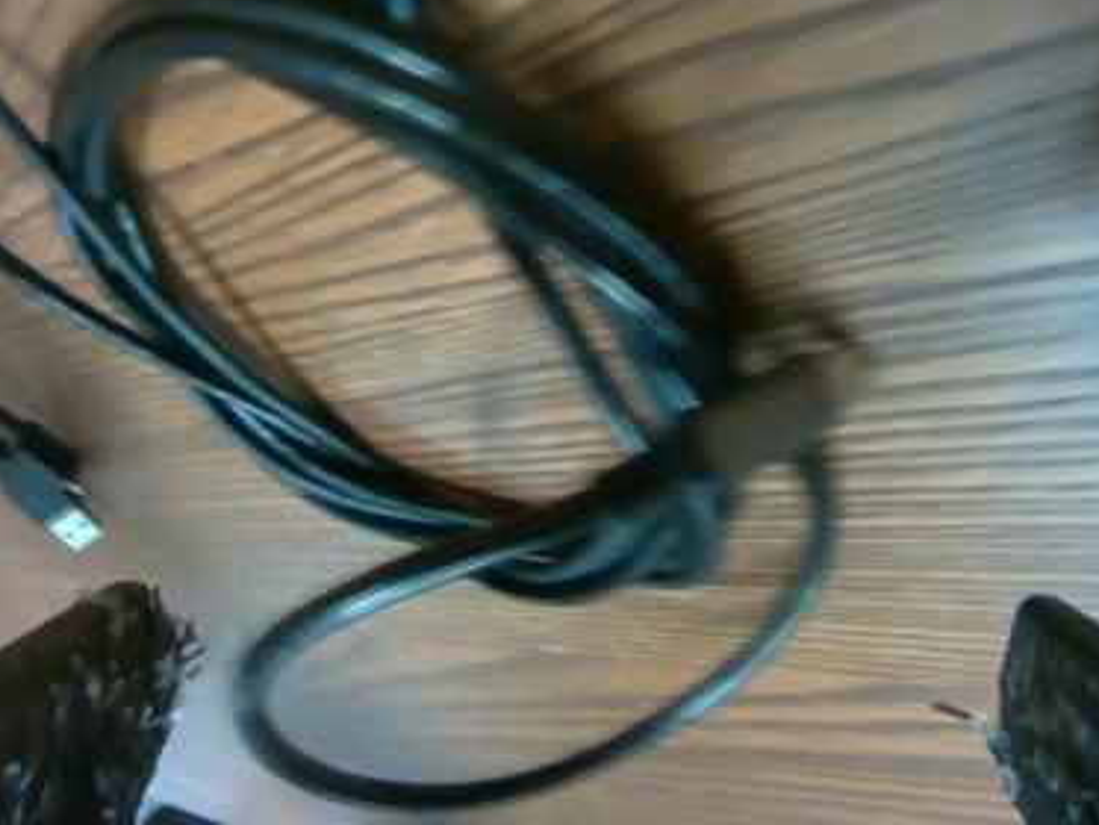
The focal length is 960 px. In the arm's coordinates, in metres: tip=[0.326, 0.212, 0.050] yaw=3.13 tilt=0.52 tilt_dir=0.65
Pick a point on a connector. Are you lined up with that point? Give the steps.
Connector: pixel (36, 467)
Where the gripper would land: (774, 284)
Gap right in the image ≈ -0.220 m
Gap up in the image ≈ -0.154 m
Image right, in the arm's axes = (cos(yaw), sin(yaw)) = (cos(3.13), sin(3.13)) = (-1.000, 0.012)
Image up, in the arm's axes = (-sin(yaw), cos(yaw)) = (-0.012, -1.000)
Move = gap right × image right + gap up × image up = -0.220 × (-1.000, 0.012) + (-0.154) × (-0.012, -1.000) = (0.222, 0.151) m
Goal = tip + move = (0.326, 0.212) + (0.222, 0.151) = (0.548, 0.363) m
Distance to move = √(0.222² + 0.151²) = 0.268 m
Lined up (within 0.02 m)? 0.268 ≥ 0.02, so no
